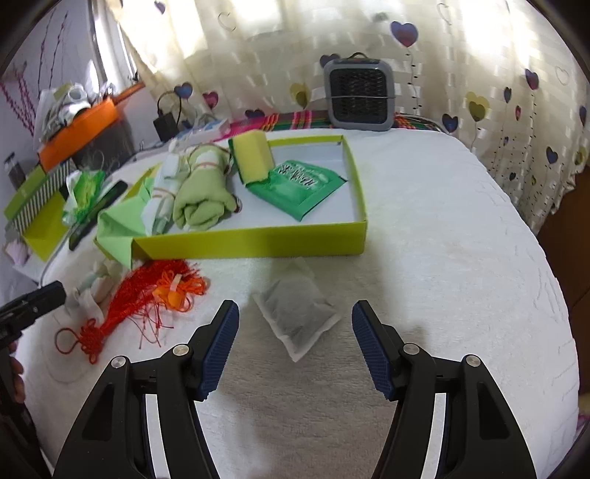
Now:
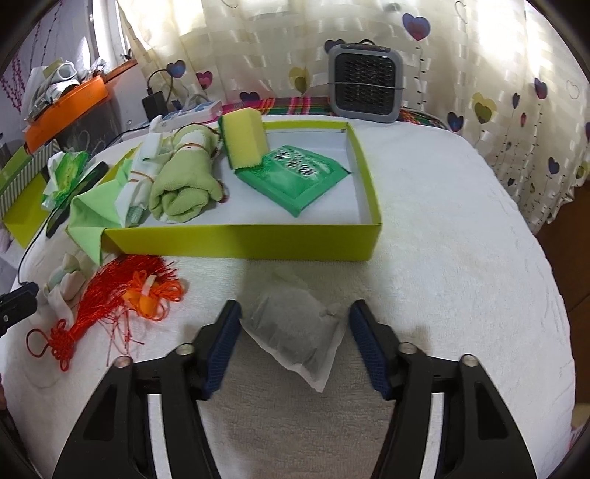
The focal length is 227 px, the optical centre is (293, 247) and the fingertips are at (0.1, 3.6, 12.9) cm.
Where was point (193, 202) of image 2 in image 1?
[212, 213]
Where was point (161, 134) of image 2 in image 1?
[179, 155]
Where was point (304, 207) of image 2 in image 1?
[306, 213]
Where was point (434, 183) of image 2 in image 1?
[423, 184]
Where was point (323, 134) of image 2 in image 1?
[321, 147]
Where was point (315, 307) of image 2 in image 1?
[315, 295]
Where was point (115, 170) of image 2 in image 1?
[137, 187]
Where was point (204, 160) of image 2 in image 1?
[218, 176]
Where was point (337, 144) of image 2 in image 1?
[334, 155]
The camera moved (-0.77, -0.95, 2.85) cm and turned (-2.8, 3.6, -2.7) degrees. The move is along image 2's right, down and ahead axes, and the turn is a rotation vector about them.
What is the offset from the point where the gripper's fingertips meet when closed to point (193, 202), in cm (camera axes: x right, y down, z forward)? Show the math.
In image 1: (212, 213)
Lens distortion: small
Corrected for the turn = (212, 213) rotated by (2.8, -3.6, 2.7) degrees = (197, 196)
Parallax in y = 196 - 202 = -6 px, too small to triangulate
Depth ~ 15.2 cm
Right of the camera ~ -7.3 cm
Down from the camera ~ -3.2 cm
Offset = (right, down, depth) - fingertips = (-7.3, -3.2, 15.2) - (0.1, 3.6, 12.9) = (-7.4, -6.8, 2.3) cm
If I closed now, would that point be between the fingertips? no
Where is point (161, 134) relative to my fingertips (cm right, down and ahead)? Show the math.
In image 1: (179, 155)
Lens distortion: too large to triangulate
Depth ~ 15.0 cm
Right of the camera ~ -11.1 cm
Down from the camera ~ -9.5 cm
Offset = (right, down, depth) - fingertips = (-11.1, -9.5, 15.0) - (0.1, 3.6, 12.9) = (-11.2, -13.1, 2.1) cm
If I closed now, would that point be between the fingertips? no
